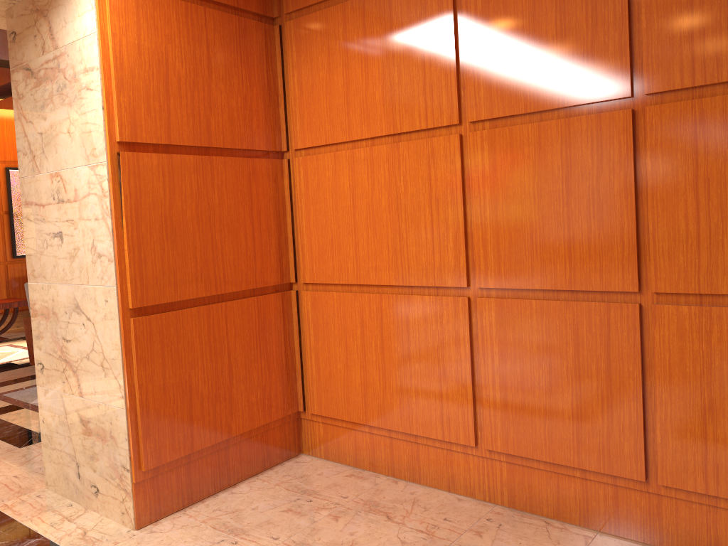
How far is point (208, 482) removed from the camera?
3.41 m

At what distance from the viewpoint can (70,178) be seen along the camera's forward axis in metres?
3.21

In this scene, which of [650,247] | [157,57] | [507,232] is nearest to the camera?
[650,247]

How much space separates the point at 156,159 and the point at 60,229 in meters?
0.68

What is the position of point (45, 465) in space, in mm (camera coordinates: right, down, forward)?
(-1841, 1256, 3638)

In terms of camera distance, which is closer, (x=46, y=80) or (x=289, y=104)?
(x=46, y=80)

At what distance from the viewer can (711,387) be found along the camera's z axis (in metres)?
2.45

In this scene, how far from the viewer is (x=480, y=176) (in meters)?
3.01

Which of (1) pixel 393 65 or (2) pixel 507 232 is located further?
(1) pixel 393 65

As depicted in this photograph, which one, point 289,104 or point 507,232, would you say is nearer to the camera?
point 507,232

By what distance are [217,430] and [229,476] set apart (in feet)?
1.02

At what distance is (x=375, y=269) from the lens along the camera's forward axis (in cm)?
344

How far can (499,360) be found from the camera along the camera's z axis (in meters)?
3.02

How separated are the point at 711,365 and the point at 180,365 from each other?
243cm

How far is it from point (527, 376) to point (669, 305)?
2.35 feet

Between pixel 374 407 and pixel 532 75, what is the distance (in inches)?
76.2

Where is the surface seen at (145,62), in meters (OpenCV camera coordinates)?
(-1.08, -0.91, 3.10)

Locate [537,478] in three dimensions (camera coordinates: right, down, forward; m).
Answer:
(0.82, 1.09, 2.97)

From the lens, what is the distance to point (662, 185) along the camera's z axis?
251 centimetres

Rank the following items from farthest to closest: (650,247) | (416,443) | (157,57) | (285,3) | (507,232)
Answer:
(285,3), (416,443), (157,57), (507,232), (650,247)

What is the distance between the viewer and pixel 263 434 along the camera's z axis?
12.2 feet

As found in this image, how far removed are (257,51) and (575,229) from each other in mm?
2095

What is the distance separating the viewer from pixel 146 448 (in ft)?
10.1
